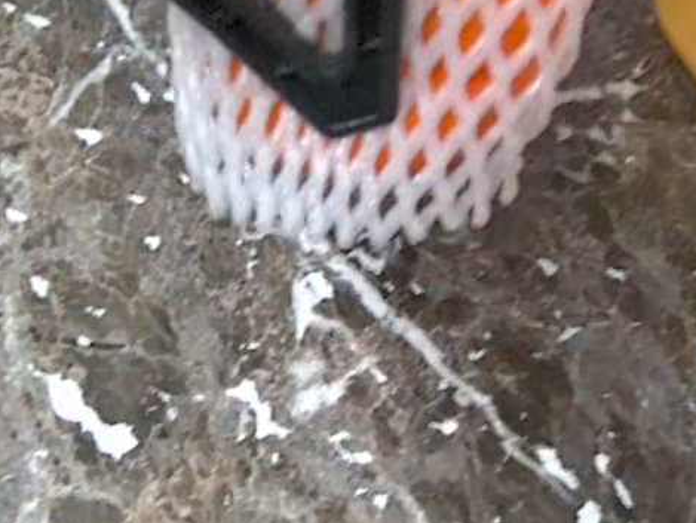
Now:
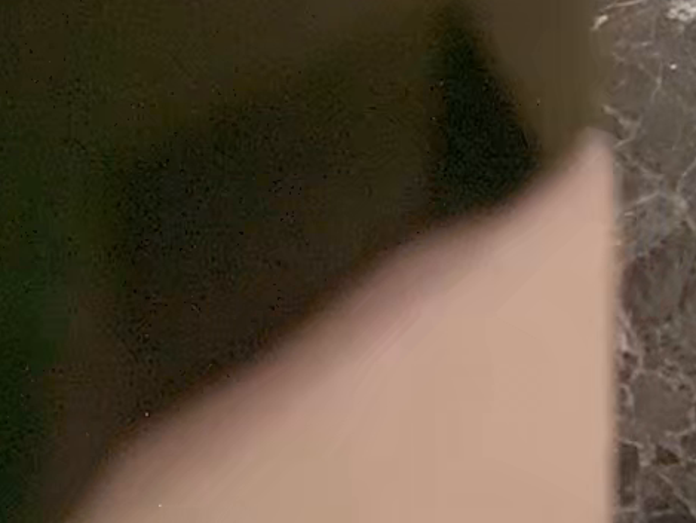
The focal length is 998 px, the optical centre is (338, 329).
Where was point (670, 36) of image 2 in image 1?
out of view
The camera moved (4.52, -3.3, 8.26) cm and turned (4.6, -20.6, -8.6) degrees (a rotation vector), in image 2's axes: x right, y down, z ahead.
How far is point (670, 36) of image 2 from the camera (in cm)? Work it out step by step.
Same point in image 1: out of view, so can't triangulate
Estimated depth ≈ 28.1 cm
